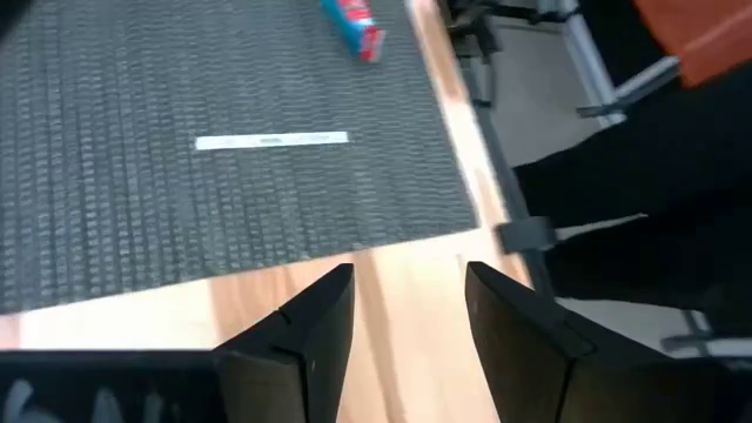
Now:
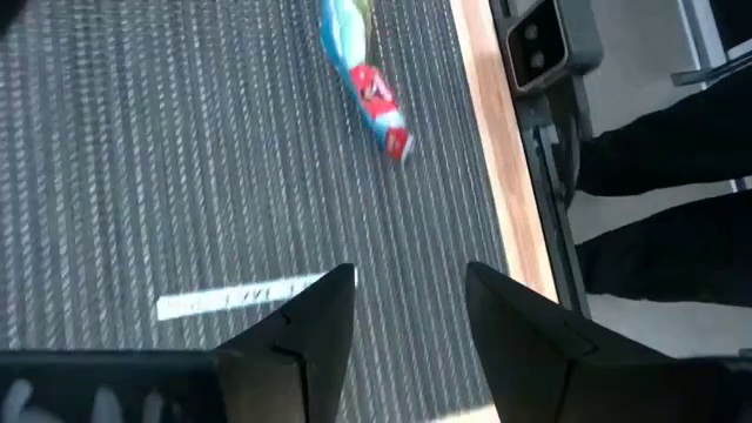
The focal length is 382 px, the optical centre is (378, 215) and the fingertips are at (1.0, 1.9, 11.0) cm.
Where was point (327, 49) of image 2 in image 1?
out of view
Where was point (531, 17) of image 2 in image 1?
out of view
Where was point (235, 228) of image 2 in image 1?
[254, 96]
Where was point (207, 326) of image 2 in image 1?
[236, 159]
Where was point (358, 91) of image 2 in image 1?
[340, 5]
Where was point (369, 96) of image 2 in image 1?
[348, 9]
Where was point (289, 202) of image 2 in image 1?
[294, 84]
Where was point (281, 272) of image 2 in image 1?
[289, 129]
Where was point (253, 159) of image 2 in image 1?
[267, 53]
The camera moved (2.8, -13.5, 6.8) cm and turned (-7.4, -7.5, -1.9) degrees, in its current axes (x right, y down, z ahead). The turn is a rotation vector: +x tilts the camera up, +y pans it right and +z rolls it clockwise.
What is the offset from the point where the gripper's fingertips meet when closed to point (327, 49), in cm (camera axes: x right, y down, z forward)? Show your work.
Match in image 1: out of view, so can't triangulate
Depth ≈ 22.6 cm
Right of the camera = (x - centre x) * depth / focal length = (327 - 378) * 22.6 / 382 = -3.0 cm
Down from the camera = (y - centre y) * depth / focal length = (49 - 215) * 22.6 / 382 = -9.8 cm
Offset = (right, down, depth) - fingertips = (-3.0, -9.8, 22.6) - (1.0, 1.9, 11.0) = (-4.0, -11.7, 11.6) cm
Between the fingers? no
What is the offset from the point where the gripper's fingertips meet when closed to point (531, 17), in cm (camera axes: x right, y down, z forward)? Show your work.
Match in image 1: out of view, so can't triangulate
Depth ≈ 24.1 cm
Right of the camera ≈ 9.8 cm
Down from the camera ≈ -12.7 cm
Offset = (right, down, depth) - fingertips = (9.8, -12.7, 24.1) - (1.0, 1.9, 11.0) = (8.8, -14.6, 13.1) cm
Between the fingers? no
